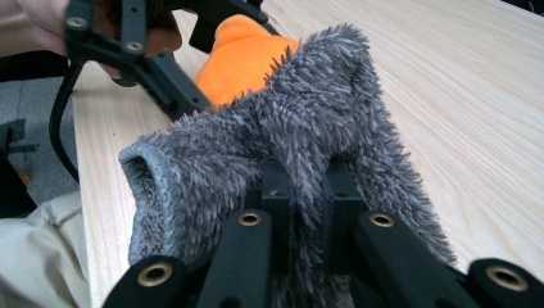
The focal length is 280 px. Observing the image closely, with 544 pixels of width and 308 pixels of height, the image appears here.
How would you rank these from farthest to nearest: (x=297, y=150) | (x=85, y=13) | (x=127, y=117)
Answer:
(x=127, y=117)
(x=85, y=13)
(x=297, y=150)

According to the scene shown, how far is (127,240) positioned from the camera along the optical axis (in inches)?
7.43

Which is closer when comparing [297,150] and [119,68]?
[297,150]

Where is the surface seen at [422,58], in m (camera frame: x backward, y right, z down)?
(-0.322, 0.177, -0.112)

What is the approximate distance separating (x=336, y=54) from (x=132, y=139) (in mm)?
217

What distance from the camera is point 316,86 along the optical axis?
90 millimetres

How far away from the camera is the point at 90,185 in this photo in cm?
21.9

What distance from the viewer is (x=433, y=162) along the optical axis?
226mm

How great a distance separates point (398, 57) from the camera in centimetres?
32.4

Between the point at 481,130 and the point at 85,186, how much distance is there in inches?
13.37

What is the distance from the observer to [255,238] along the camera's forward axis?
2.38 inches

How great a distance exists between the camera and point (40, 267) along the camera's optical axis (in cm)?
25.3

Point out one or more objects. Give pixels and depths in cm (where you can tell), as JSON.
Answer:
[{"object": "orange toy", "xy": [240, 54]}, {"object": "cloth", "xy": [282, 148], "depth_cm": 8.7}]

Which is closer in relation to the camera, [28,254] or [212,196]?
[212,196]

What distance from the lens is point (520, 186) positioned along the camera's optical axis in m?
0.21

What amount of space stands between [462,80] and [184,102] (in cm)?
29.9

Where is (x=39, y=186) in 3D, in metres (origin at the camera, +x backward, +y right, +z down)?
(-1.092, -0.916, 0.126)

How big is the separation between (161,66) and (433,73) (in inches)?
11.40
